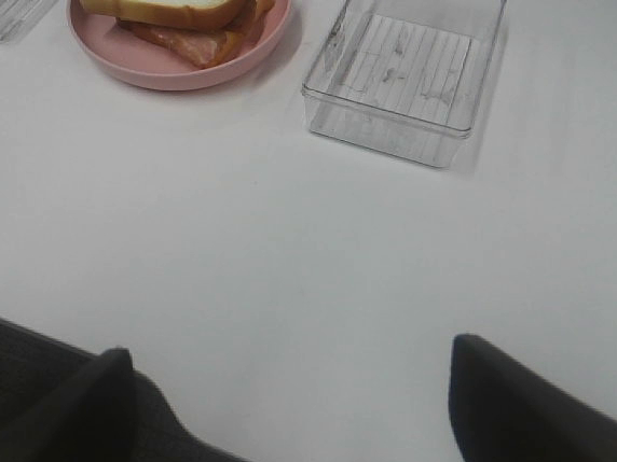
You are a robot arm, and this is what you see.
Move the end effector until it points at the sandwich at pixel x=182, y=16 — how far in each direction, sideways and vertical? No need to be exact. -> Shift 3 inches to the left and 3 inches up.
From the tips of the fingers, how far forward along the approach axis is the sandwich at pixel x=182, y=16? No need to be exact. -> Roughly 16 inches ahead of the tips.
